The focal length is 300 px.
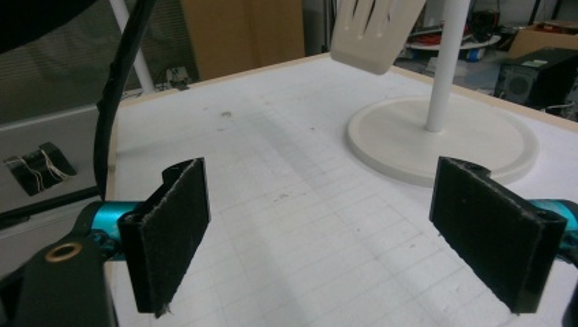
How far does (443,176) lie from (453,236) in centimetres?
1.9

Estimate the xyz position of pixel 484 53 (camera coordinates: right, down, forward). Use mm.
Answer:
(1736, -969, 2607)

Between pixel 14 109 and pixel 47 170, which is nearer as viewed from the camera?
pixel 47 170

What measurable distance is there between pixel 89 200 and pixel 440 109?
5.054ft

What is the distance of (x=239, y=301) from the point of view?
209 mm

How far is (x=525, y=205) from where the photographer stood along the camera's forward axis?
0.067m

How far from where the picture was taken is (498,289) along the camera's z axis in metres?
0.073

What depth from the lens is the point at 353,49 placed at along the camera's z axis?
0.225 m

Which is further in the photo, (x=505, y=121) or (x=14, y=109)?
(x=14, y=109)

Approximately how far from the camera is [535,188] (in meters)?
0.272

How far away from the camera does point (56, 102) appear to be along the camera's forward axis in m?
2.278

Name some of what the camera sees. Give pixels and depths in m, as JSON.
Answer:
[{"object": "spatula blade", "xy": [374, 32], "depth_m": 0.211}, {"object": "pole", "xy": [447, 64], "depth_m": 0.308}]

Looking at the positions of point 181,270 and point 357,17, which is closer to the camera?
point 181,270

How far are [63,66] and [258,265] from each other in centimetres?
269.2

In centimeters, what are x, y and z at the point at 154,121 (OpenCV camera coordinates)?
(-22.3, -6.8, 49.2)

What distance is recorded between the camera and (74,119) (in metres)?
2.242

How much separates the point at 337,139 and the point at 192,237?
1.025 feet

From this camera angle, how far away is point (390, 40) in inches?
7.96
